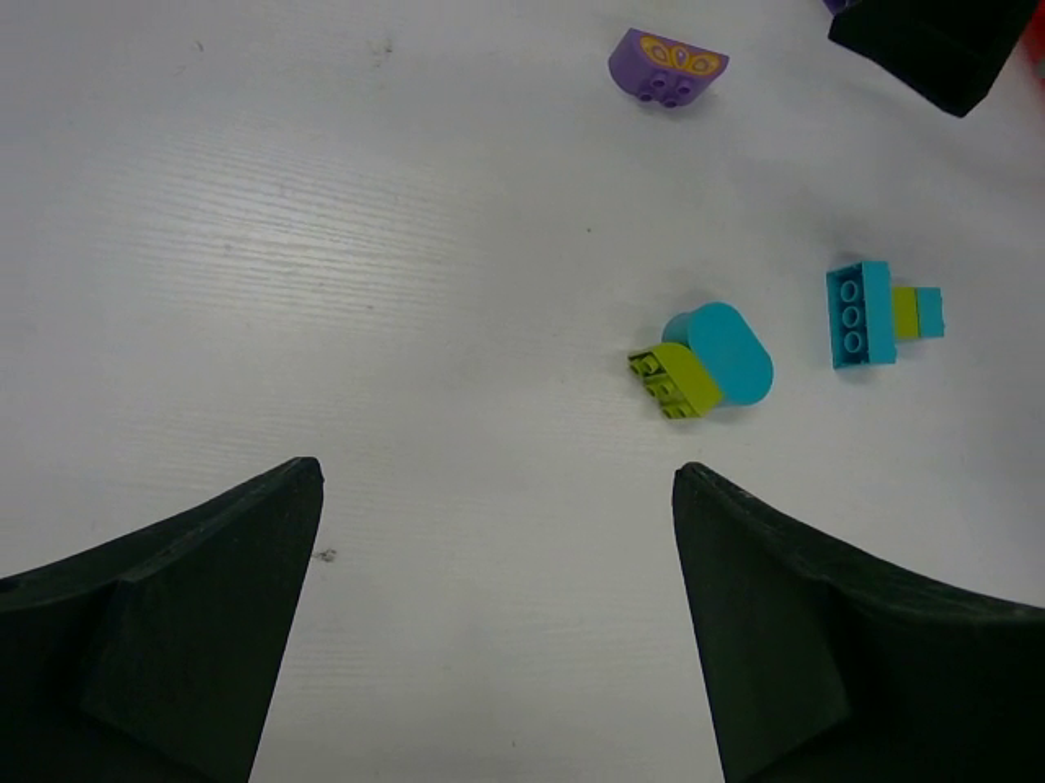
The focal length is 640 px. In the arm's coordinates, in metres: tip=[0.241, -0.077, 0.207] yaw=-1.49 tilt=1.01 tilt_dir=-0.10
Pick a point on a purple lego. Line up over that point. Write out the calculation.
Purple lego: at (670, 72)
Going straight down, the gripper lands at: (405, 470)
Offset right in the picture ~ 0.139 m
Offset up in the picture ~ 0.222 m
Picture right, in the arm's axes = (cos(yaw), sin(yaw)) = (cos(-1.49), sin(-1.49)) = (0.081, -0.997)
Picture up, in the arm's axes = (-sin(yaw), cos(yaw)) = (0.997, 0.081)
Move = offset right * picture right + offset up * picture up = 0.139 * (0.081, -0.997) + 0.222 * (0.997, 0.081) = (0.233, -0.121) m
Goal = tip + move = (0.241, -0.077) + (0.233, -0.121) = (0.474, -0.198) m
Length of the move = sqrt(0.233**2 + (-0.121)**2) = 0.263 m
Already lined up (within 0.02 m)? 0.263 >= 0.02, so no
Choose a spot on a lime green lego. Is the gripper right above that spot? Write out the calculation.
Lime green lego: at (673, 374)
Going straight down, the gripper lands at: (405, 470)
Offset right in the picture ~ 0.138 m
Offset up in the picture ~ 0.051 m
Picture right, in the arm's axes = (cos(yaw), sin(yaw)) = (cos(-1.49), sin(-1.49)) = (0.081, -0.997)
Picture up, in the arm's axes = (-sin(yaw), cos(yaw)) = (0.997, 0.081)
Move = offset right * picture right + offset up * picture up = 0.138 * (0.081, -0.997) + 0.051 * (0.997, 0.081) = (0.062, -0.133) m
Goal = tip + move = (0.241, -0.077) + (0.062, -0.133) = (0.303, -0.210) m
Length of the move = sqrt(0.062**2 + (-0.133)**2) = 0.147 m
Lined up (within 0.02 m)? 0.147 >= 0.02, so no
